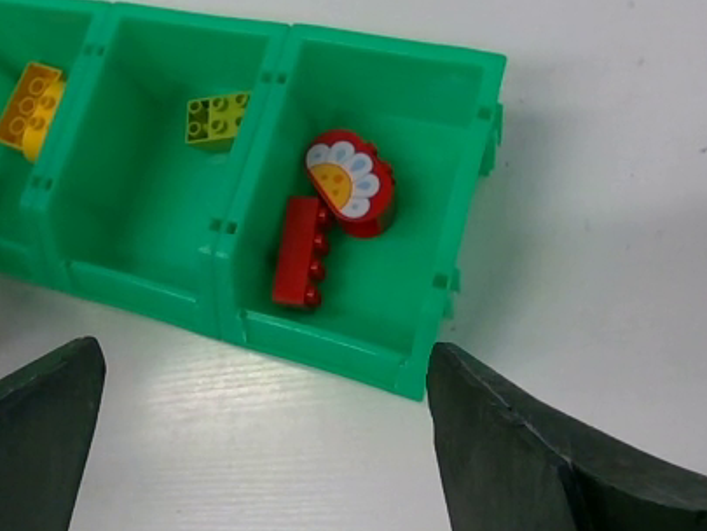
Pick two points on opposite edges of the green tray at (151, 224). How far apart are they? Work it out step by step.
Actual size ≈ 17.9 cm
Edges: (146, 314), (236, 19)
Apparent size = √((236 − 146)² + (314 − 19)²) = 308 px
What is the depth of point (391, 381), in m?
0.36
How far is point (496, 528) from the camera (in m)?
0.10
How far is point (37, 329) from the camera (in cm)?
47.0
